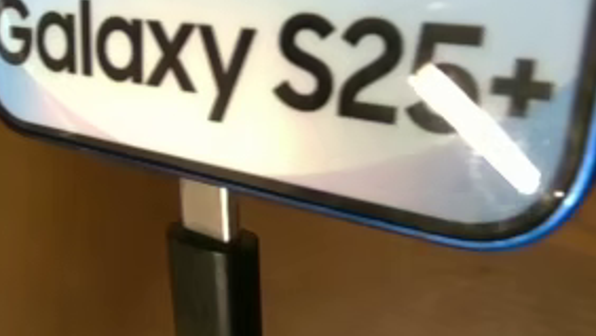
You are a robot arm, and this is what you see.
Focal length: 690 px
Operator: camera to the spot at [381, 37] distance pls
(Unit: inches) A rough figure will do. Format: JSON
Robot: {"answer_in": 3}
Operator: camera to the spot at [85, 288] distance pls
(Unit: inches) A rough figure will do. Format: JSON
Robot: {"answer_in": 17}
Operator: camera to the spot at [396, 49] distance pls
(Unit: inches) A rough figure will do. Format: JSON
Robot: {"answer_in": 3}
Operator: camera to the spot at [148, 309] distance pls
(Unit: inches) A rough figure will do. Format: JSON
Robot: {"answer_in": 15}
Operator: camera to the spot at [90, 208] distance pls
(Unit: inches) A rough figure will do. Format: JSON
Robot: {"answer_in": 17}
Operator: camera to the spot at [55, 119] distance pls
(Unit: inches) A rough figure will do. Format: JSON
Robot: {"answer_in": 3}
